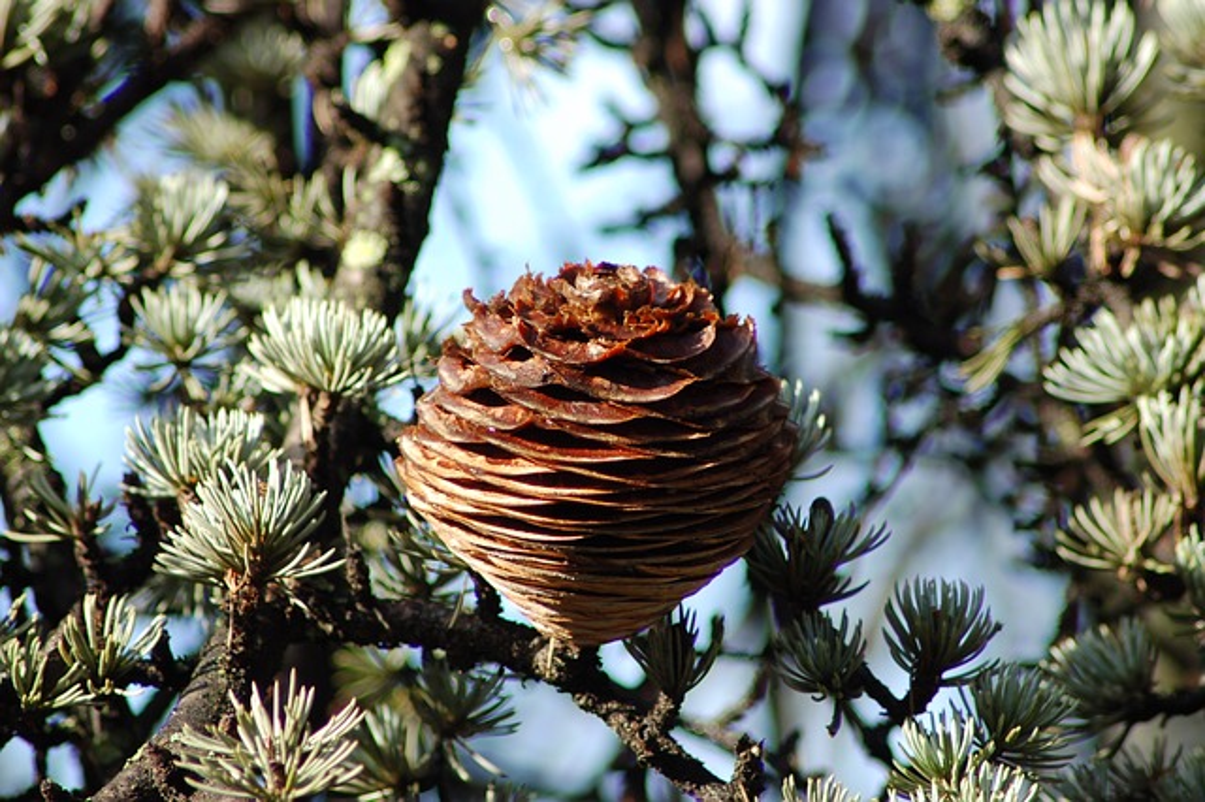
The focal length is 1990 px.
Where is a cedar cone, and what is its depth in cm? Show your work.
Pixel: (597, 447)
Edges: (432, 526), (763, 371)
Size in pixels = sqrt((763 - 432)^2 + (526 - 371)^2) = 365 px
True size ≈ 5.5 cm
Depth = focal length * true size / size in pixels = 1990 * 5.5 / 365 = 30.0 cm
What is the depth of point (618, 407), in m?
0.295
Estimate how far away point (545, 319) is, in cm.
30.5
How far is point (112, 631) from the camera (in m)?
0.323
